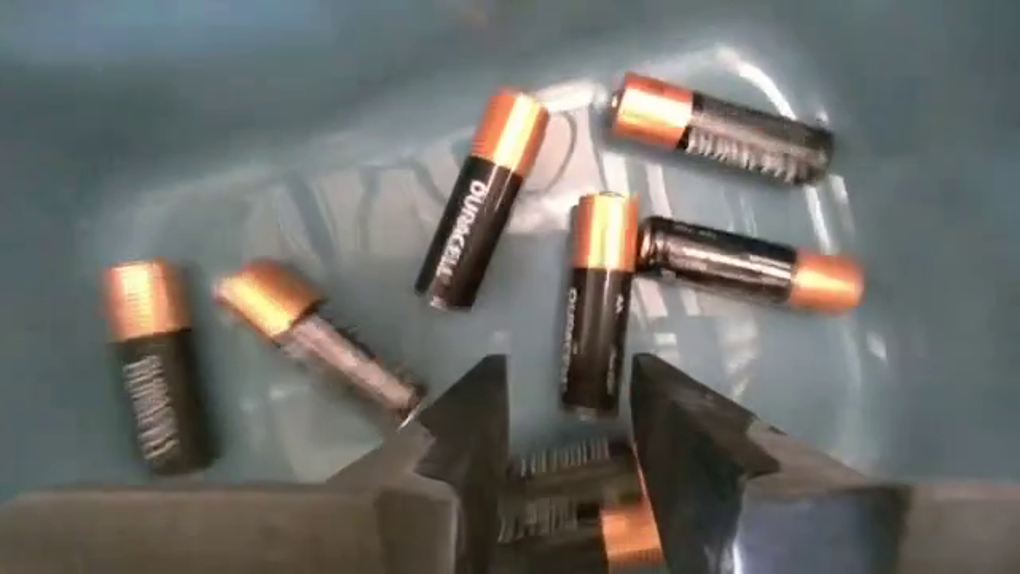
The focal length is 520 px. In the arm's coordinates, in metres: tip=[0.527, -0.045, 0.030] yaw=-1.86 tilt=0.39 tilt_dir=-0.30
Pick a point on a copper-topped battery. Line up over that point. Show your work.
Copper-topped battery: pixel (147, 308)
Where the gripper would land: (561, 375)
Gap right in the picture ≈ -0.093 m
Gap up in the picture ≈ 0.014 m
Picture right, in the arm's axes = (cos(yaw), sin(yaw)) = (cos(-1.86), sin(-1.86)) = (-0.285, -0.958)
Picture up, in the arm's axes = (-sin(yaw), cos(yaw)) = (0.958, -0.285)
Move = gap right × picture right + gap up × picture up = -0.093 × (-0.285, -0.958) + 0.014 × (0.958, -0.285) = (0.040, 0.085) m
Target = tip + move = (0.527, -0.045) + (0.040, 0.085) = (0.567, 0.040) m
Distance to move = √(0.040² + 0.085²) = 0.094 m
Lined up to begin with (within 0.02 m)? 0.094 ≥ 0.02, so no
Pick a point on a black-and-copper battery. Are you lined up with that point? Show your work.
Black-and-copper battery: pixel (512, 128)
Where the gripper would land: (561, 375)
Gap right in the picture ≈ -0.012 m
Gap up in the picture ≈ 0.054 m
Picture right, in the arm's axes = (cos(yaw), sin(yaw)) = (cos(-1.86), sin(-1.86)) = (-0.285, -0.958)
Picture up, in the arm's axes = (-sin(yaw), cos(yaw)) = (0.958, -0.285)
Move = gap right × picture right + gap up × picture up = -0.012 × (-0.285, -0.958) + 0.054 × (0.958, -0.285) = (0.055, -0.004) m
Target = tip + move = (0.527, -0.045) + (0.055, -0.004) = (0.582, -0.049) m
Distance to move = √(0.055² + (-0.004)²) = 0.055 m
Lined up (within 0.02 m)? 0.055 ≥ 0.02, so no
